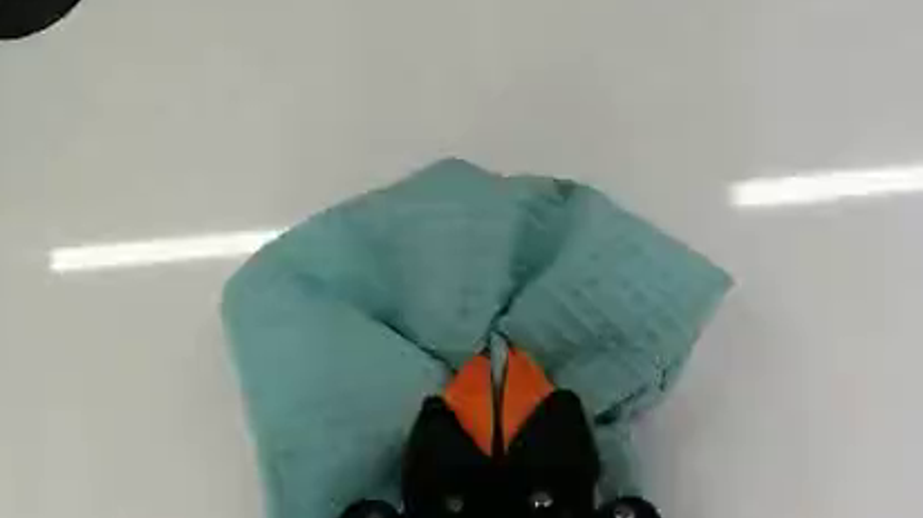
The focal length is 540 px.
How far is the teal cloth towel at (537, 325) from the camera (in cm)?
18.4
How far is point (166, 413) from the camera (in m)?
0.221
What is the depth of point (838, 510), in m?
0.188
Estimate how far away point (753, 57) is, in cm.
24.1
